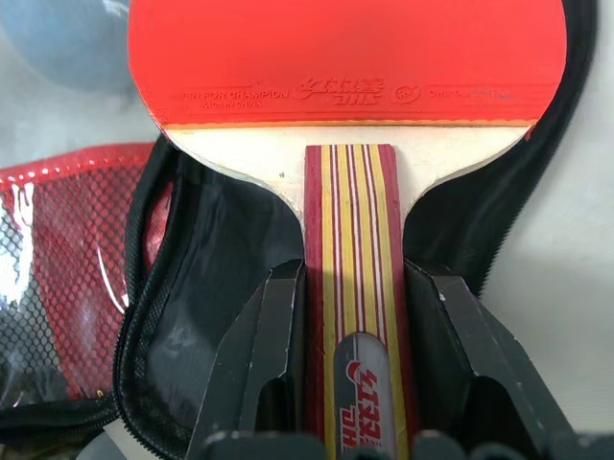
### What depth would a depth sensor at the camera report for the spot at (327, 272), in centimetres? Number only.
8.4

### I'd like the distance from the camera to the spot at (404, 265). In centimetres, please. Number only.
8.8

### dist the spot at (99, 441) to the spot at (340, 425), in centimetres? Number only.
13.4

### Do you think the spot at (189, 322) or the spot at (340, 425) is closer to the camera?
spot at (340, 425)

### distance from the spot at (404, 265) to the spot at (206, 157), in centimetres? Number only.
6.3

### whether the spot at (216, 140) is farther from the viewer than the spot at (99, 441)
Nope

